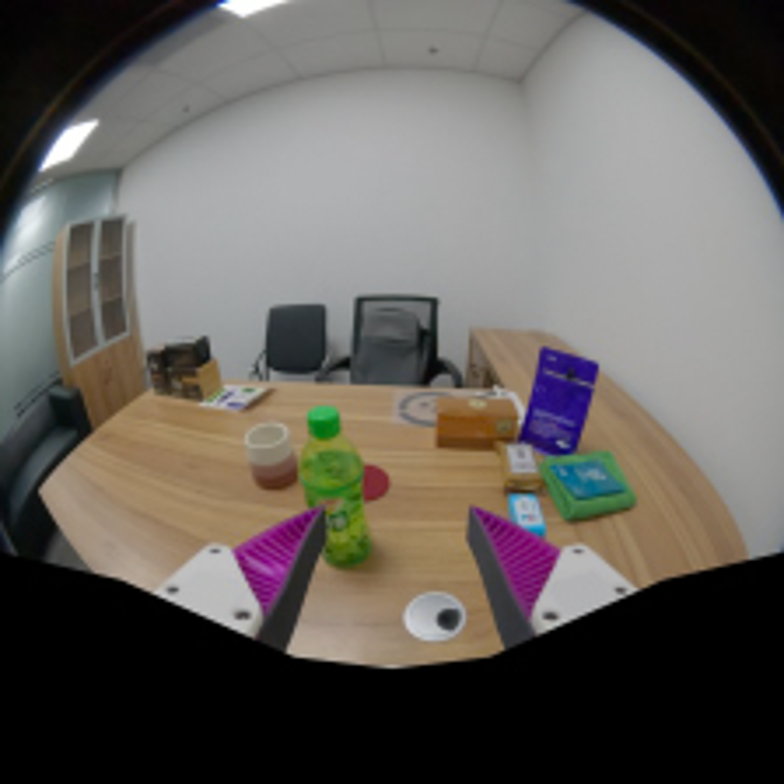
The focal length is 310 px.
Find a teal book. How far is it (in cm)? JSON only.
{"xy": [586, 491], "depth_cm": 37.5}
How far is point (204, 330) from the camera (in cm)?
184.4
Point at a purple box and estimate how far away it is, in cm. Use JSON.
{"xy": [561, 397], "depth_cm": 49.4}
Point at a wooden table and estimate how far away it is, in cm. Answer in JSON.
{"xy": [159, 467], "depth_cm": 45.7}
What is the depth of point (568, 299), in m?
1.25
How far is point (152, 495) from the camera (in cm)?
38.5
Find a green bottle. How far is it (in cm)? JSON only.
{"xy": [334, 495], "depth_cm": 28.0}
